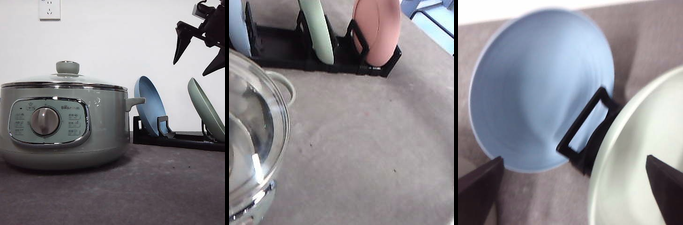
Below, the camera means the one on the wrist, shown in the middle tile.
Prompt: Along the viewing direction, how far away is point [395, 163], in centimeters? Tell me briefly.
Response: Point [395, 163] appears at a camera distance of 60.0 cm.

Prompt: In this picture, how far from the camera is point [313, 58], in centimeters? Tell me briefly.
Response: Seen from the camera, point [313, 58] lies at a depth of 66.9 cm.

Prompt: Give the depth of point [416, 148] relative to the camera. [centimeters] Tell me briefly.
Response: The distance between the lens and point [416, 148] is 64.9 cm.

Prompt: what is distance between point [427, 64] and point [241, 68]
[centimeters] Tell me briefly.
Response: Going straight from point [427, 64] to point [241, 68] covers 61.5 cm.

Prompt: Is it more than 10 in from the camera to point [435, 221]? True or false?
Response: true

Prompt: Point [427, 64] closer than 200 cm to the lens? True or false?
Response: true

